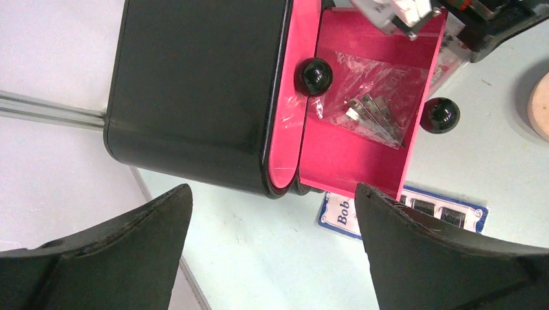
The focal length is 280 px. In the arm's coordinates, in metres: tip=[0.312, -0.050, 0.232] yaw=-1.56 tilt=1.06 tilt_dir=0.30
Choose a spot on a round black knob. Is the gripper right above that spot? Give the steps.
Round black knob: at (441, 110)
Where the gripper would land: (334, 187)
Gap right in the picture ≈ 0.089 m
Gap up in the picture ≈ 0.062 m
Picture right, in the arm's axes = (cos(yaw), sin(yaw)) = (cos(-1.56), sin(-1.56)) = (0.011, -1.000)
Picture up, in the arm's axes = (-sin(yaw), cos(yaw)) = (1.000, 0.011)
Move = gap right * picture right + gap up * picture up = 0.089 * (0.011, -1.000) + 0.062 * (1.000, 0.011) = (0.063, -0.088) m
Goal = tip + move = (0.312, -0.050) + (0.063, -0.088) = (0.375, -0.138) m
Length of the move = sqrt(0.063^2 + (-0.088)^2) = 0.108 m
Lined up (within 0.02 m)? 0.108 >= 0.02, so no
